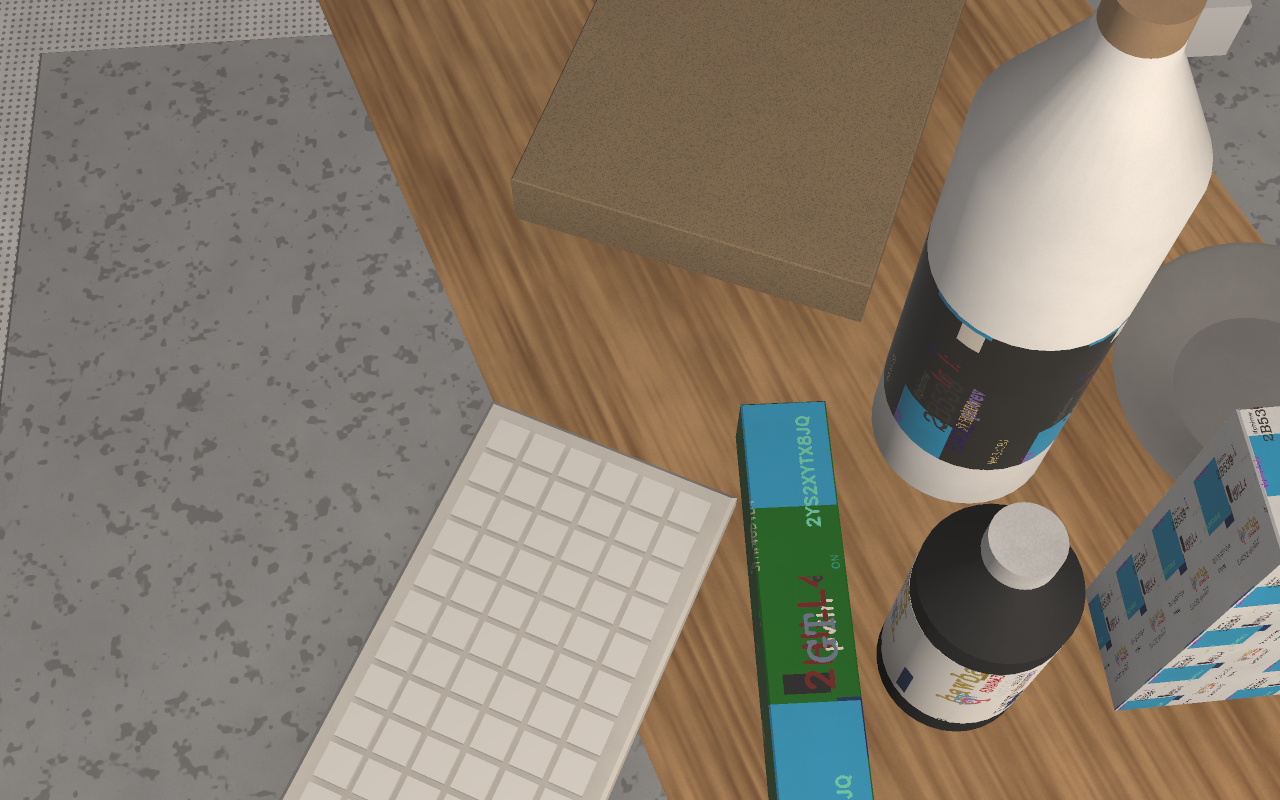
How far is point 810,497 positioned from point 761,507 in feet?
0.08

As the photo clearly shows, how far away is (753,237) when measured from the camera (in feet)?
2.44

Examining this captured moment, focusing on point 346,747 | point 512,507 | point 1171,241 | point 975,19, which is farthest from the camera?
point 975,19

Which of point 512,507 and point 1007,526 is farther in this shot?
point 512,507

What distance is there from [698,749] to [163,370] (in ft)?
1.08

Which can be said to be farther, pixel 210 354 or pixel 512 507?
pixel 210 354

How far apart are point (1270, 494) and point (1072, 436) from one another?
22.7cm

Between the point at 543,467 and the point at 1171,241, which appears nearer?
the point at 1171,241

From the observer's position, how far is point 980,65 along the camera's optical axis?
83.9cm

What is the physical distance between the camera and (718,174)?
76.0 centimetres

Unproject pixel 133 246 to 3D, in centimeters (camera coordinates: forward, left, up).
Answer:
(78.1, 26.8, 8.1)

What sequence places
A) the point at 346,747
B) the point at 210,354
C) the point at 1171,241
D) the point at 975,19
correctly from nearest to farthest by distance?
the point at 1171,241 < the point at 346,747 < the point at 210,354 < the point at 975,19

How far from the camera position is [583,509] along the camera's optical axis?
700mm

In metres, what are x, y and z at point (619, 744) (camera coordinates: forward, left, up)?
(0.650, 0.009, -0.152)

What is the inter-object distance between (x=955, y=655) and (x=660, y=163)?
1.011 feet

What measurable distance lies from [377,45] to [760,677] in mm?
425

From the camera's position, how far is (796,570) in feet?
2.17

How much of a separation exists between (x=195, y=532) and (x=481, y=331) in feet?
0.57

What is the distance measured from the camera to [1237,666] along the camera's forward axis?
621 millimetres

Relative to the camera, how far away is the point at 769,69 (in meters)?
0.79

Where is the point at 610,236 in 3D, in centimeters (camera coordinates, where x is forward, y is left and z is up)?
(77.3, 1.5, 8.6)

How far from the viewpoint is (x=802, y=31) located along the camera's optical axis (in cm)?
80.2

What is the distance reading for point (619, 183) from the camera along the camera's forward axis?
757 mm
